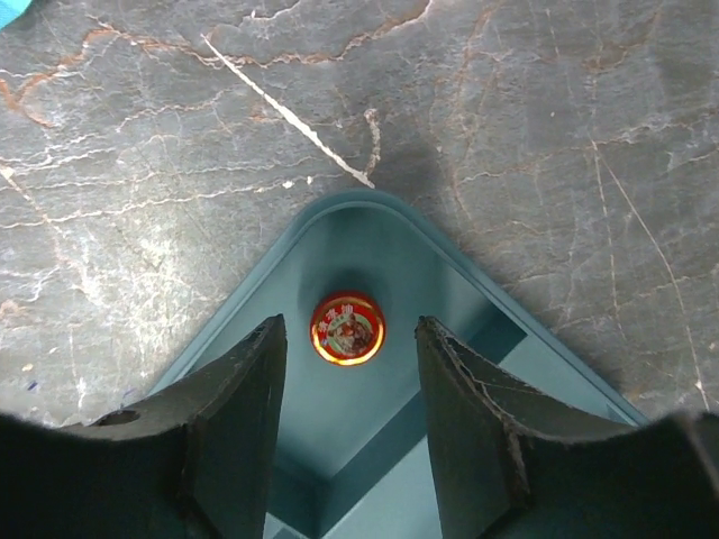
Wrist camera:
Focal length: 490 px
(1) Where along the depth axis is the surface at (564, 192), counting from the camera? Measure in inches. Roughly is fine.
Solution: 6 in
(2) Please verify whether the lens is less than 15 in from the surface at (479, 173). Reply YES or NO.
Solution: YES
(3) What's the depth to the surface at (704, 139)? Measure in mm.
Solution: 162 mm
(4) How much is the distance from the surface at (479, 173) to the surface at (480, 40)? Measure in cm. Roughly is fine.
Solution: 4 cm
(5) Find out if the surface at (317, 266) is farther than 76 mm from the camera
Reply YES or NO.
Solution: YES
